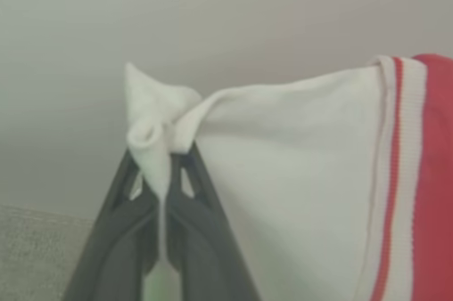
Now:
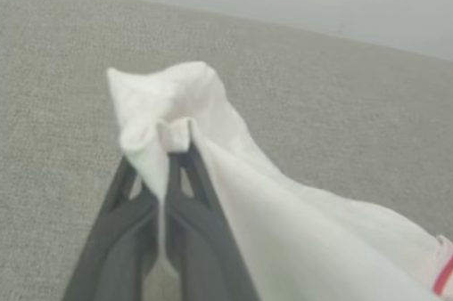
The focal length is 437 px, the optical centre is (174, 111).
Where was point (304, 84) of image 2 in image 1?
out of view
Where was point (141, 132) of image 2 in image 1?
moved
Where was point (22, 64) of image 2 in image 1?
out of view
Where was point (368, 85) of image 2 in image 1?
out of view
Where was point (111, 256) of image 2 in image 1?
on the gripper
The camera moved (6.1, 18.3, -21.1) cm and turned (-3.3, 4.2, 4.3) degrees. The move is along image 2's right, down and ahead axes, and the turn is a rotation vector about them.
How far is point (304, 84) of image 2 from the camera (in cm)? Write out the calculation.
In image 1: out of view, so can't triangulate
Estimated depth ≈ 32.7 cm
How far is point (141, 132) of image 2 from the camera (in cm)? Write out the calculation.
In image 1: it moved, so can't triangulate
Estimated depth ≈ 8.7 cm
